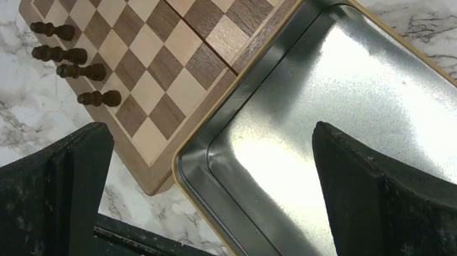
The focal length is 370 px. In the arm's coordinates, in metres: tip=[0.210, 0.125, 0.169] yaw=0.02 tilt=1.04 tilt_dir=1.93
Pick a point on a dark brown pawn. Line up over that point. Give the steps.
Dark brown pawn: pixel (95, 98)
Going straight down, the gripper lands at: (318, 120)
Error right in the picture ≈ -0.186 m
Error up in the picture ≈ 0.021 m
Picture right, in the arm's axes = (cos(yaw), sin(yaw)) = (cos(0.02), sin(0.02)) = (1.000, 0.020)
Picture up, in the arm's axes = (-sin(yaw), cos(yaw)) = (-0.020, 1.000)
Move = error right * picture right + error up * picture up = -0.186 * (1.000, 0.020) + 0.021 * (-0.020, 1.000) = (-0.186, 0.017) m
Goal = tip + move = (0.210, 0.125) + (-0.186, 0.017) = (0.024, 0.142) m
Distance to move = sqrt((-0.186)^2 + 0.017^2) = 0.187 m
Lined up before moving (within 0.02 m)? 0.187 >= 0.02, so no
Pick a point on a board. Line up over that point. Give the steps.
Board: pixel (174, 13)
Going straight down, the gripper lands at: (318, 120)
Error right in the picture ≈ -0.115 m
Error up in the picture ≈ 0.093 m
Picture right, in the arm's axes = (cos(yaw), sin(yaw)) = (cos(0.02), sin(0.02)) = (1.000, 0.020)
Picture up, in the arm's axes = (-sin(yaw), cos(yaw)) = (-0.020, 1.000)
Move = error right * picture right + error up * picture up = -0.115 * (1.000, 0.020) + 0.093 * (-0.020, 1.000) = (-0.117, 0.091) m
Goal = tip + move = (0.210, 0.125) + (-0.117, 0.091) = (0.093, 0.216) m
Distance to move = sqrt((-0.117)^2 + 0.091^2) = 0.148 m
Lined up before moving (within 0.02 m)? 0.148 >= 0.02, so no
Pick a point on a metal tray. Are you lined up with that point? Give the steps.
Metal tray: pixel (336, 73)
Going straight down, the gripper lands at: (318, 120)
Error right in the picture ≈ 0.016 m
Error up in the picture ≈ 0.036 m
Picture right, in the arm's axes = (cos(yaw), sin(yaw)) = (cos(0.02), sin(0.02)) = (1.000, 0.020)
Picture up, in the arm's axes = (-sin(yaw), cos(yaw)) = (-0.020, 1.000)
Move = error right * picture right + error up * picture up = 0.016 * (1.000, 0.020) + 0.036 * (-0.020, 1.000) = (0.015, 0.036) m
Goal = tip + move = (0.210, 0.125) + (0.015, 0.036) = (0.225, 0.161) m
Distance to move = sqrt(0.015^2 + 0.036^2) = 0.039 m
Lined up (within 0.02 m)? 0.039 >= 0.02, so no
